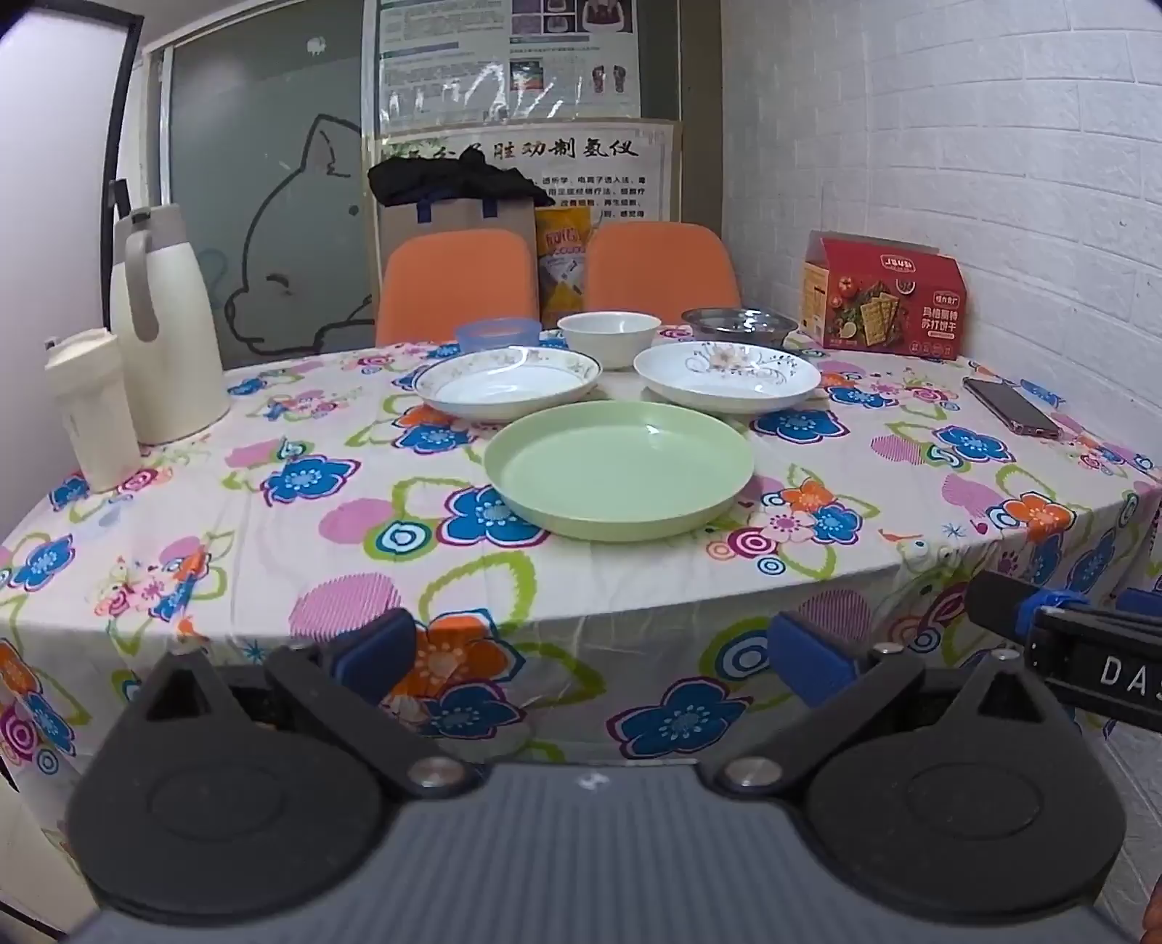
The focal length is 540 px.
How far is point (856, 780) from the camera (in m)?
0.053
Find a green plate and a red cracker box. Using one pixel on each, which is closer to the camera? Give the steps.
Green plate: pixel (607, 470), depth ≈ 37.1 cm
Red cracker box: pixel (881, 296), depth ≈ 62.8 cm
Compare the depths: 37.1 < 62.8
Closer to the camera: green plate
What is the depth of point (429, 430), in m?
0.440
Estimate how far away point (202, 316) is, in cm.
44.8
